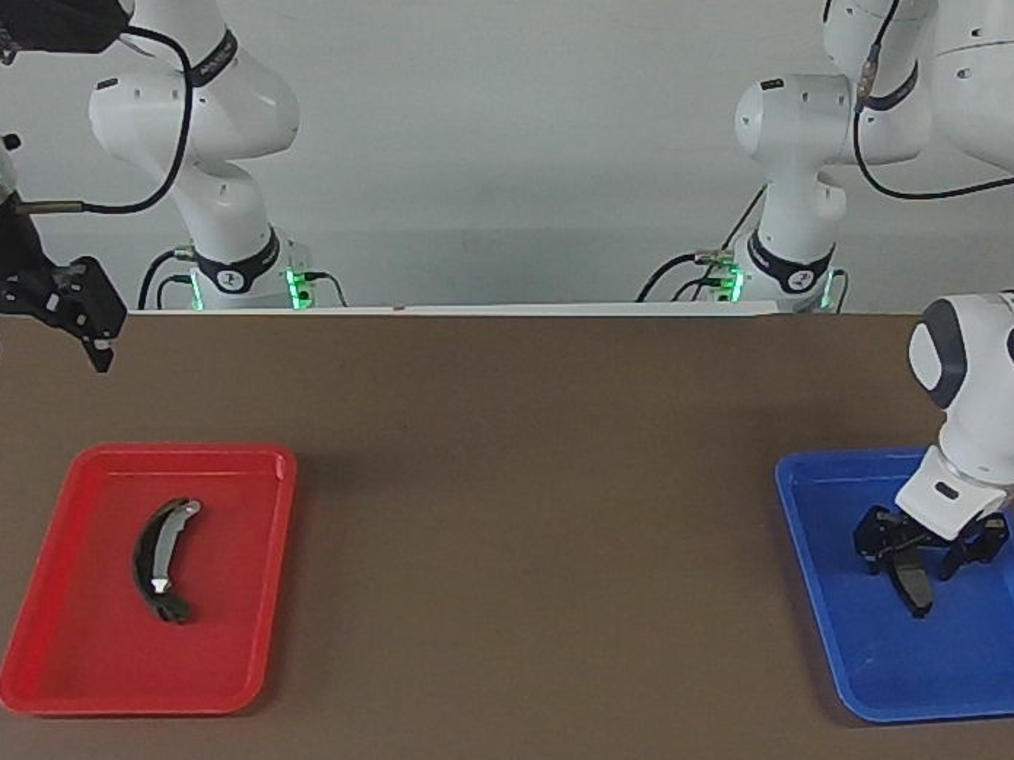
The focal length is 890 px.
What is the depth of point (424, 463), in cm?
109.5
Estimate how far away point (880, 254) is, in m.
2.001
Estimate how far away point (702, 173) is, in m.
1.815
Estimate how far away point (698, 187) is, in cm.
184.4
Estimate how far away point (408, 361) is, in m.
1.190
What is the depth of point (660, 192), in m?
1.846
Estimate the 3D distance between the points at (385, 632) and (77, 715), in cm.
31.2
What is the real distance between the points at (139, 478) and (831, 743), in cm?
83.1
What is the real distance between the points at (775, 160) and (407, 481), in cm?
63.3
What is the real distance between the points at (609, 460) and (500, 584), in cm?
22.0
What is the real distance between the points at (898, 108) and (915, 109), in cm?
3.4
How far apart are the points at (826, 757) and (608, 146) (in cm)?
128.4
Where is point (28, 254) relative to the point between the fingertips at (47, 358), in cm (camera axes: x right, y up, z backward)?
4.3, 5.7, 10.6
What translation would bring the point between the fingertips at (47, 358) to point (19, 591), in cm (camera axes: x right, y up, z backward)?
-16.0, -21.6, -24.7
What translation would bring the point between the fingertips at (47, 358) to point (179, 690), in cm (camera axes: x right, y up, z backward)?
3.1, -31.2, -19.8
